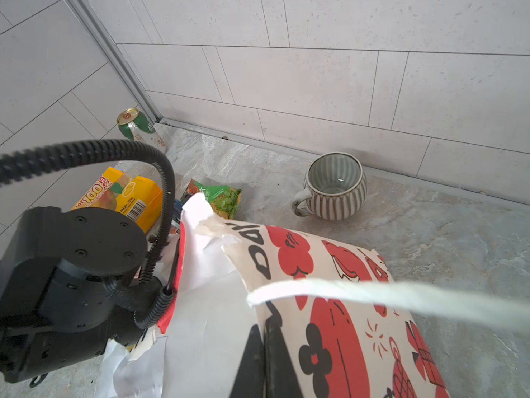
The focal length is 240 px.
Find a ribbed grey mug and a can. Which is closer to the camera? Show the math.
Ribbed grey mug: at (342, 168), depth ≈ 41.9 cm
Can: at (135, 125), depth ≈ 54.5 cm
Depths: 41.9 < 54.5
Closer: ribbed grey mug
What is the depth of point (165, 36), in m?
0.505
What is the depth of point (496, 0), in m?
0.244
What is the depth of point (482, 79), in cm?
29.7
